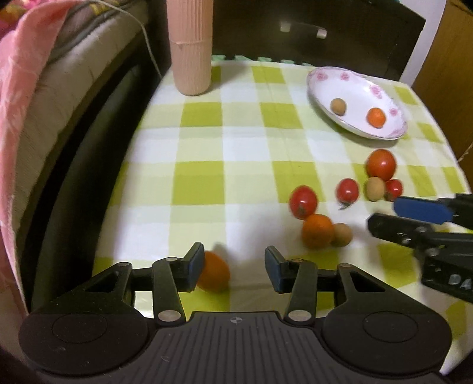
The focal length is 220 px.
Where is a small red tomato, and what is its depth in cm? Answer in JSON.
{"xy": [303, 200], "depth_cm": 20.5}
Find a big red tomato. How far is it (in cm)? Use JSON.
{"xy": [381, 162], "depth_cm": 23.0}
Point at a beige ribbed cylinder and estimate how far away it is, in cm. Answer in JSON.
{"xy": [189, 17], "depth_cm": 19.4}
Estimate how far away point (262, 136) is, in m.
0.28
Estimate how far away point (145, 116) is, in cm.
28.5
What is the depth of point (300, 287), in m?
0.08
